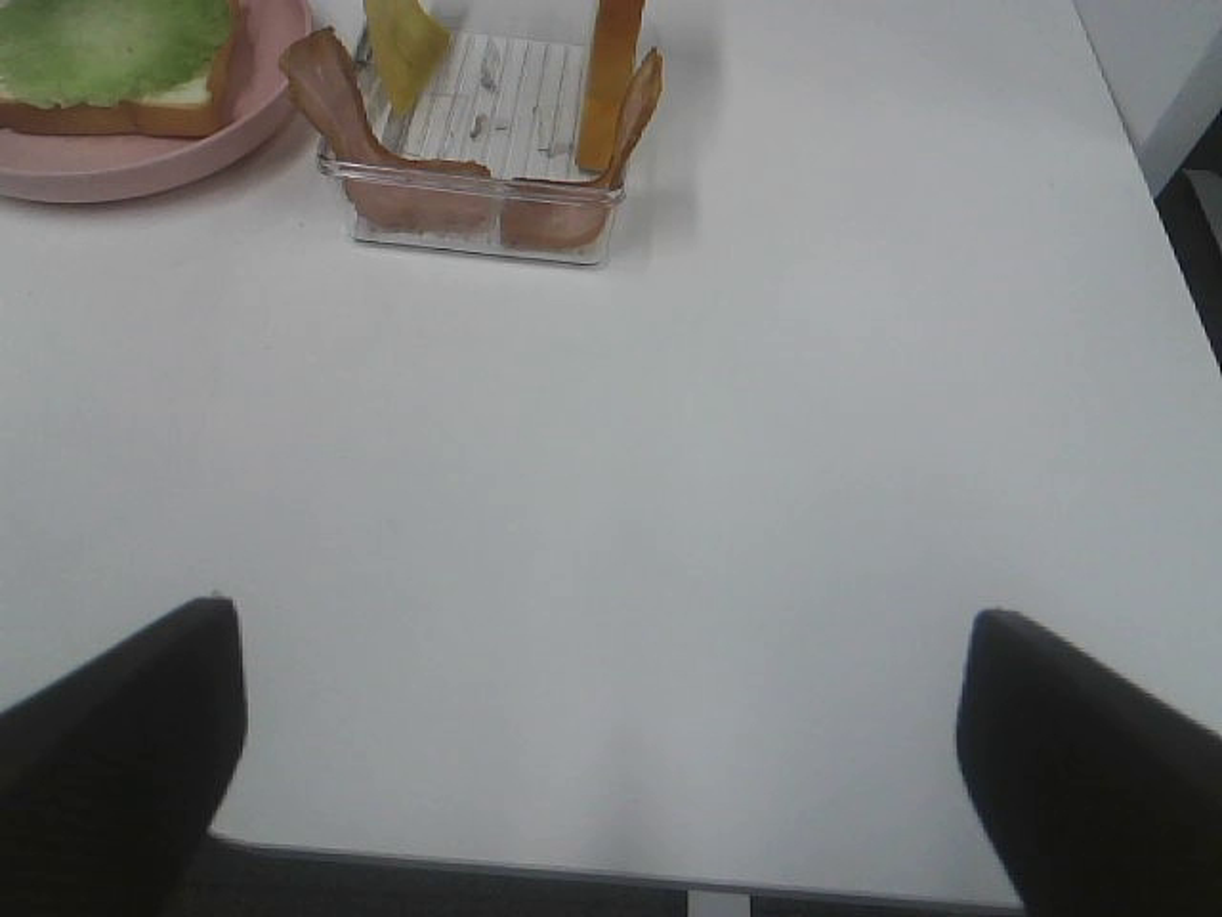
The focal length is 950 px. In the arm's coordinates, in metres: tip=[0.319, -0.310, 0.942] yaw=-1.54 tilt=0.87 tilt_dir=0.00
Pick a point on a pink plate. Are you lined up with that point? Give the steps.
Pink plate: pixel (65, 170)
Where the gripper would land if lowered vertically: (574, 840)
Gap right in the image ~ -0.223 m
Gap up in the image ~ 0.268 m
Image right, in the arm's axes = (cos(yaw), sin(yaw)) = (cos(-1.54), sin(-1.54)) = (0.031, -1.000)
Image up, in the arm's axes = (-sin(yaw), cos(yaw)) = (1.000, 0.031)
Move = gap right * image right + gap up * image up = -0.223 * (0.031, -1.000) + 0.268 * (1.000, 0.031) = (0.261, 0.231) m
New position = tip + move = (0.319, -0.310) + (0.261, 0.231) = (0.580, -0.079) m
Distance to move = sqrt(0.261**2 + 0.231**2) = 0.349 m
Lined up (within 0.02 m)? 0.349 >= 0.02, so no
